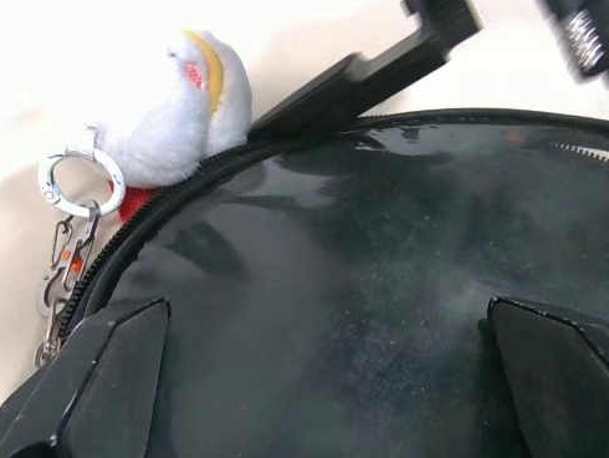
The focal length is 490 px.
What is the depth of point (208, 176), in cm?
13.6
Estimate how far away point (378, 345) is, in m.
0.102
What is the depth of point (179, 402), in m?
0.097
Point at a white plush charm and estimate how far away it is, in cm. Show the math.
Pixel: (179, 108)
Opposite edges: (134, 65), (198, 164)
Size in the image = √((198 − 134)² + (164 − 65)²) = 118 px
Physical size ≈ 3.1 cm
Distance from the camera = focal length × physical size ÷ size in the image = 490 × 3.1 ÷ 118 = 12.9 cm
